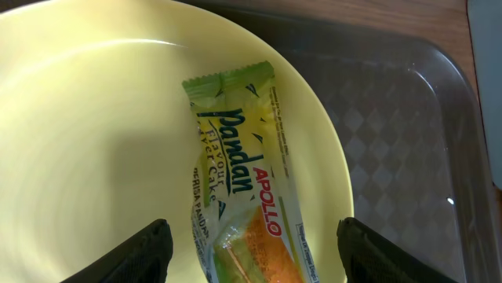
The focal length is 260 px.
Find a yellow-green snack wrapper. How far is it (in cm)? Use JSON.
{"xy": [252, 246], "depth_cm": 11.4}
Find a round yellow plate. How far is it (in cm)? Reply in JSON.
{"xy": [100, 56], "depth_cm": 11.2}
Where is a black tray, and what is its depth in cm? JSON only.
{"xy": [391, 86], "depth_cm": 17.1}
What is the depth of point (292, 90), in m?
0.126
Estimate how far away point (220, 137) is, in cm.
12.0
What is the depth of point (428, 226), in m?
0.162
